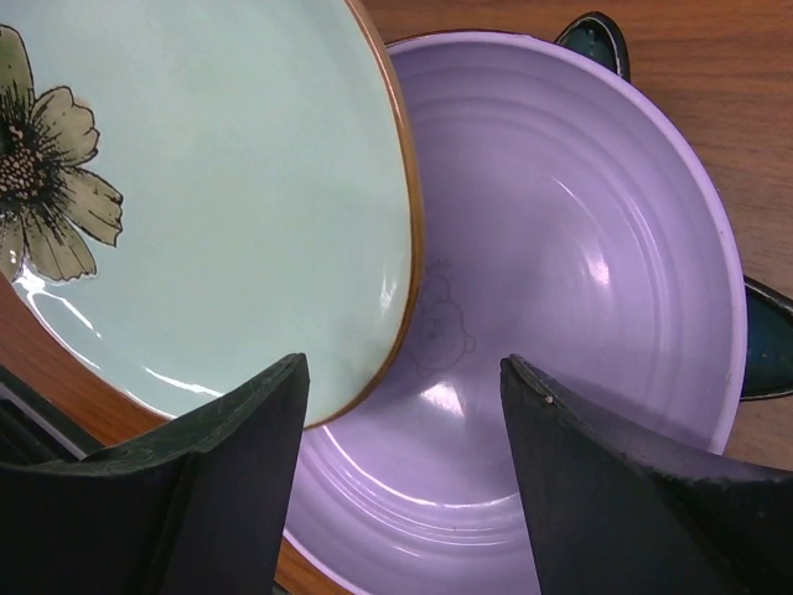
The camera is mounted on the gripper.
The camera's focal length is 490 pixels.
Is the pale green flower plate at [211, 203] less or more of a hazard to an arm working on the right side of the view than to one on the left?
Answer: less
Cutting the print down the middle and keeping only the left piece, would you still have most of the lavender plate at [582, 253]?
Answer: no
